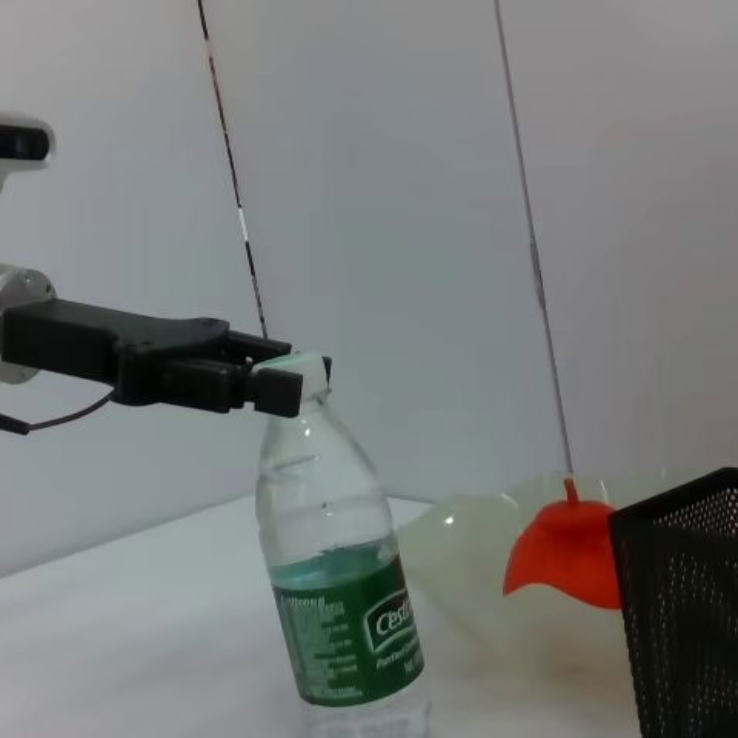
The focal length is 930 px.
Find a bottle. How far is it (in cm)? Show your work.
Pixel: (325, 514)
Edge pixels: (268, 566), (394, 538)
Size in pixels = √((394 - 268)² + (566 - 538)²) = 129 px
True size ≈ 5.6 cm
Distance = focal length · true size / size in pixels = 930 · 5.6 / 129 = 40.4 cm
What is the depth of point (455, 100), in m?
0.70
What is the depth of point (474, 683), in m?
0.47
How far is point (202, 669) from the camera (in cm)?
55.8
